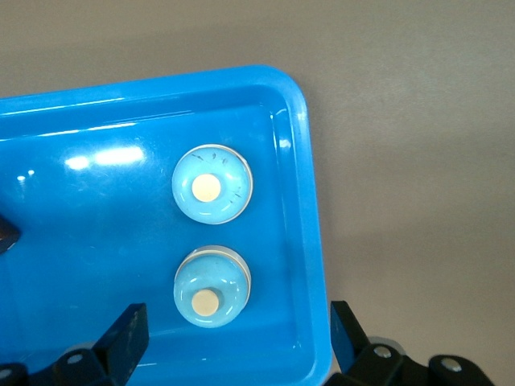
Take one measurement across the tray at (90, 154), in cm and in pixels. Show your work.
Physical size: about 25.7 cm
Edges: (16, 225), (318, 225)
Apparent size = 318 - 16 = 302 px
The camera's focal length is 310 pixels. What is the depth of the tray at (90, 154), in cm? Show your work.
Distance from the camera = focal length * physical size / apparent size = 310 * 25.7 / 302 = 26.4 cm
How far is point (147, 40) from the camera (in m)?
0.25
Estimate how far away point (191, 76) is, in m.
0.22
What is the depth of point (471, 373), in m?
0.09
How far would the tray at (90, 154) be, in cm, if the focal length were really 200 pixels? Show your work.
Distance from the camera = focal length * physical size / apparent size = 200 * 25.7 / 302 = 17.0 cm
